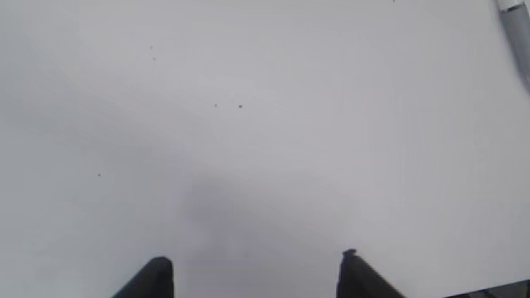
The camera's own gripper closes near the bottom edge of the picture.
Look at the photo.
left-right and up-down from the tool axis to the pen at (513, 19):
Right by 13.2 centimetres, up by 6.6 centimetres.
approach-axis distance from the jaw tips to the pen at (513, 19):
13.6 centimetres.
